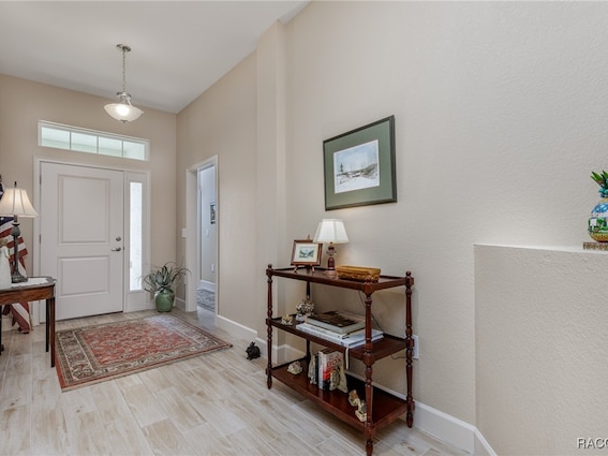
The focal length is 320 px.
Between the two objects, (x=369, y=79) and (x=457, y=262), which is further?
(x=369, y=79)

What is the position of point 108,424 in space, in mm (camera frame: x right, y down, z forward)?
(-1143, 1153, 1918)

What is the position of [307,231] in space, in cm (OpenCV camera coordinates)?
(3, 3, 264)

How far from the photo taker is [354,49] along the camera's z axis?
222 cm

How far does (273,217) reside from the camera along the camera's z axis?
2.83 m

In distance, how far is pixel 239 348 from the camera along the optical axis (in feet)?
10.4

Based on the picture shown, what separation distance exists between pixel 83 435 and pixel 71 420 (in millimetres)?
215

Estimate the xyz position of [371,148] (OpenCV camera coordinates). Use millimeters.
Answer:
(442, -516, 2072)

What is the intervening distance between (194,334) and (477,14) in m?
3.63

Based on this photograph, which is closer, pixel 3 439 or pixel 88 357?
pixel 3 439

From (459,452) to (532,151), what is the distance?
1505 mm

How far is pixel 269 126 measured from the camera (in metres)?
2.91

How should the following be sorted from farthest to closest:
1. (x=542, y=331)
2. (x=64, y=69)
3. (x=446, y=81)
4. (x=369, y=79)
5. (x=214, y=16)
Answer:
(x=64, y=69)
(x=214, y=16)
(x=369, y=79)
(x=446, y=81)
(x=542, y=331)

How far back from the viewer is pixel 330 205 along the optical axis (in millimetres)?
2380

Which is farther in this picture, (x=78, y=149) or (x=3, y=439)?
(x=78, y=149)

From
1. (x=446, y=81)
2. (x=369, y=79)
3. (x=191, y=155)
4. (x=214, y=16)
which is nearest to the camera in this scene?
(x=446, y=81)

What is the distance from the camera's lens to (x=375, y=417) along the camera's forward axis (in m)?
1.68

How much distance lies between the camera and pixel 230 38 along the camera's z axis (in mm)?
3095

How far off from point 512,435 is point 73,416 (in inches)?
93.6

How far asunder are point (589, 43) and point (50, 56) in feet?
14.8

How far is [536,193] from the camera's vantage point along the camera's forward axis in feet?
4.52

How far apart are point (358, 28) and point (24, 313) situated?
14.5 feet

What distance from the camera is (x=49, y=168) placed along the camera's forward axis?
4.09 meters
